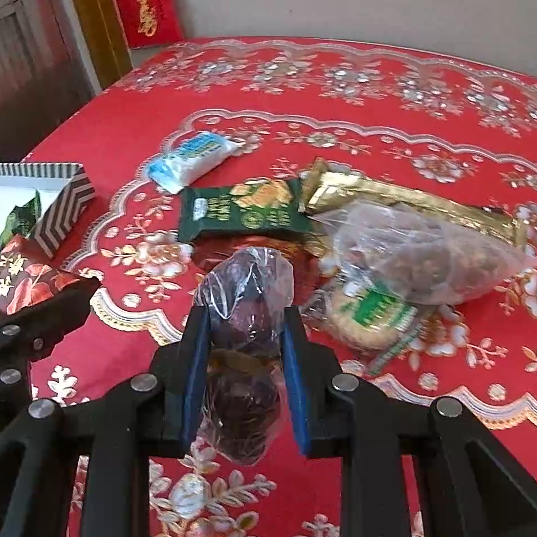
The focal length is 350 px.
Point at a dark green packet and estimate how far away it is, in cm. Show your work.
Position in the image: (255, 207)
Endpoints: (181, 212), (297, 208)
Apparent size = sqrt((297 - 181)^2 + (212 - 208)^2) = 116 px
Physical size ≈ 8.5 cm
Distance = focal length * physical size / apparent size = 350 * 8.5 / 116 = 25.6 cm
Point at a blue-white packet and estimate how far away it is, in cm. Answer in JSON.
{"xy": [208, 149], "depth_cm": 30.9}
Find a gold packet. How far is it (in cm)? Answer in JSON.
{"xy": [327, 189], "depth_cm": 23.8}
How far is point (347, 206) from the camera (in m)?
0.208
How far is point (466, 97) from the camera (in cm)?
37.1
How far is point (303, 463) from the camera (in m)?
0.147
